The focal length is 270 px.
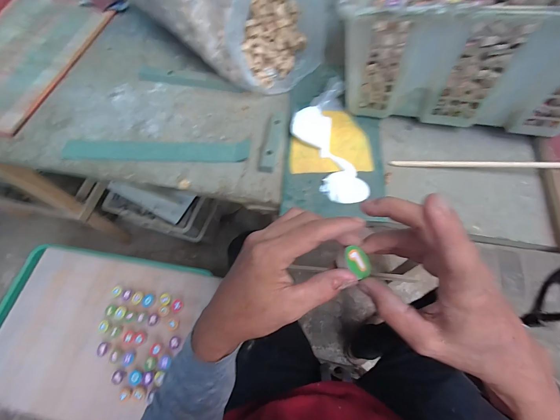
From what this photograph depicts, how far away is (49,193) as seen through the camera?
0.76 meters

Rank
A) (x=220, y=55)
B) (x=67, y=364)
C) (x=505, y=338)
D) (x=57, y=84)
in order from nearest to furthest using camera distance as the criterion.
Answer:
(x=505, y=338)
(x=220, y=55)
(x=57, y=84)
(x=67, y=364)

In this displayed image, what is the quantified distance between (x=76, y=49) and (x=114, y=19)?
0.11 m

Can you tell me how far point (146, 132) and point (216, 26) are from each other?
0.20 m

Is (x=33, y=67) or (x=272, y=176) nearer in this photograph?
(x=272, y=176)

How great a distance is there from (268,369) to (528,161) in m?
0.51

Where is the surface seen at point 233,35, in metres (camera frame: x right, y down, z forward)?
(-0.071, -0.262, 0.411)

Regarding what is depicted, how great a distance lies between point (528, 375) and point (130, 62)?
684 mm

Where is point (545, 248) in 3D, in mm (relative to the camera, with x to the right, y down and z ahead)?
(341, 49, 351)

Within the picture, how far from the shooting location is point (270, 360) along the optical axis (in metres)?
0.46

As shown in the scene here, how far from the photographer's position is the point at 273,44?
481mm

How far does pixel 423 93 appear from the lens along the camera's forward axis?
38.3 centimetres

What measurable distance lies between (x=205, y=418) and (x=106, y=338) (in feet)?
1.99

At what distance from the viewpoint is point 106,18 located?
0.58 meters

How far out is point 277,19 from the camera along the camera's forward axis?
47.2 centimetres

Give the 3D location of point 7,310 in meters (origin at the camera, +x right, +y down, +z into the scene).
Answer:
(-0.799, 0.296, 0.801)

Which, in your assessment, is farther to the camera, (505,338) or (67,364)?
(67,364)

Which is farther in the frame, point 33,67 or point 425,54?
point 33,67

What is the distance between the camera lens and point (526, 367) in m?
0.18

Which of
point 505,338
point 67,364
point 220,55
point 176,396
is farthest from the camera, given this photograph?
point 67,364

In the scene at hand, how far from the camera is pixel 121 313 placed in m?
0.75

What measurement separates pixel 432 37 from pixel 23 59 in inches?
27.59

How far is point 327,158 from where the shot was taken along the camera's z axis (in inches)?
16.08
